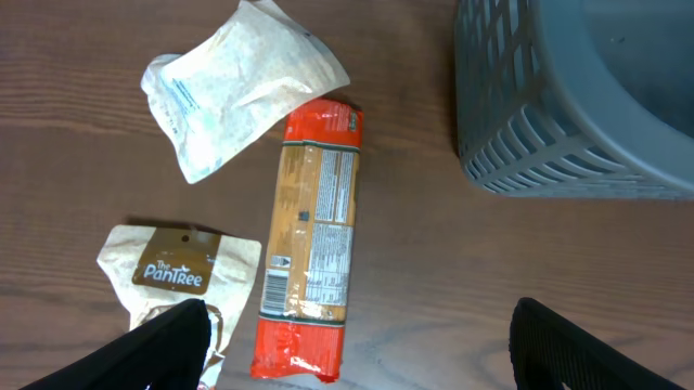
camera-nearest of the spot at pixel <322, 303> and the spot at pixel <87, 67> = the spot at pixel <322, 303>
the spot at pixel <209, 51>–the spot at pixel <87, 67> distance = 7.2 in
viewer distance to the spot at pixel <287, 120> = 15.1 in
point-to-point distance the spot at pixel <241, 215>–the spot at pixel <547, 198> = 13.5 in
